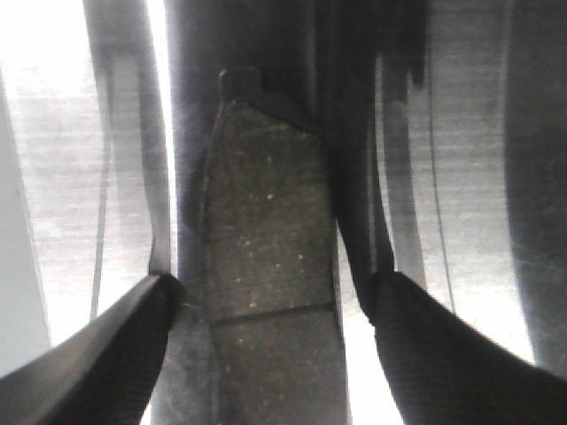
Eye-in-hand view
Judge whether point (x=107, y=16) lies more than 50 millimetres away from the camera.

yes

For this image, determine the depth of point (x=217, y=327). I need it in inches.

4.8 inches

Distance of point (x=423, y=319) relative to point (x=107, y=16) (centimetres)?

10.2 centimetres

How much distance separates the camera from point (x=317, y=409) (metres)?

0.127 metres

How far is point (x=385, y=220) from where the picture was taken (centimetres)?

12.6 centimetres

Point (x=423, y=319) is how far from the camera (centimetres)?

9.1 centimetres

